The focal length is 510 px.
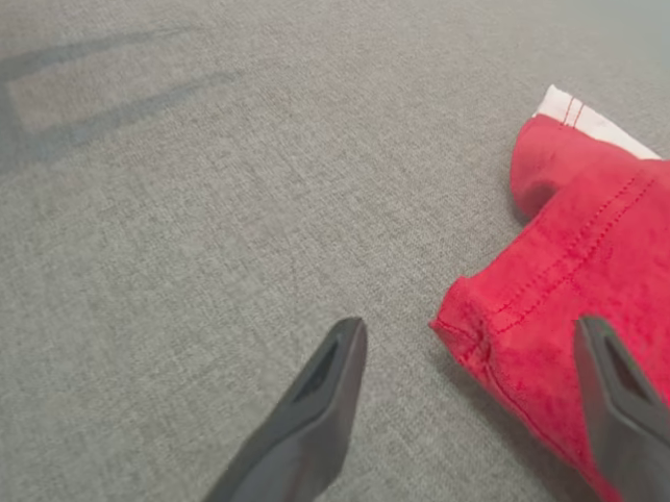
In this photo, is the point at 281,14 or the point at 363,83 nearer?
the point at 363,83

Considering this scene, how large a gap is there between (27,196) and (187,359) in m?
0.094

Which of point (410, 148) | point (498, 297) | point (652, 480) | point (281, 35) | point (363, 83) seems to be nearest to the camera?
point (652, 480)

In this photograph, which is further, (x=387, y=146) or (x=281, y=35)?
(x=281, y=35)

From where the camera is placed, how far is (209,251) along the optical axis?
173mm

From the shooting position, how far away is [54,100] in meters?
0.238

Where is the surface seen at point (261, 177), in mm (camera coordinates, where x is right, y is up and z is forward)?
(-25, 26, 194)

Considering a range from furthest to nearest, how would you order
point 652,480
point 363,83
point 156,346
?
point 363,83 → point 156,346 → point 652,480

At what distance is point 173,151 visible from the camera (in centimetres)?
20.8

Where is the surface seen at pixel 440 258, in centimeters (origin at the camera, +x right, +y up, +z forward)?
(3.3, -0.2, 16.2)

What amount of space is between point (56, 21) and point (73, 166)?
11.8 centimetres

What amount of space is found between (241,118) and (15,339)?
10.8cm

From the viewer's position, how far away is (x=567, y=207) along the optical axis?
0.443 feet

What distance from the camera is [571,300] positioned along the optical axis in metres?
0.121

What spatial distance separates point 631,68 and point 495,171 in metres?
0.159

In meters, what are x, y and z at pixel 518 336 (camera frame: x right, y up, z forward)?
(0.044, -0.021, 0.120)

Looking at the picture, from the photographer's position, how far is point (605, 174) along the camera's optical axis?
0.136 metres

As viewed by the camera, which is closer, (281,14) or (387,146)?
(387,146)

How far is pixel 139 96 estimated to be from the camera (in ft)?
0.771

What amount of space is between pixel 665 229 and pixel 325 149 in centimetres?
12.4

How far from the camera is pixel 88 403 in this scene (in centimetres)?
14.4

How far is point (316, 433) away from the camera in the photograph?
3.11 inches

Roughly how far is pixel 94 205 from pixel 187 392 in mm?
82
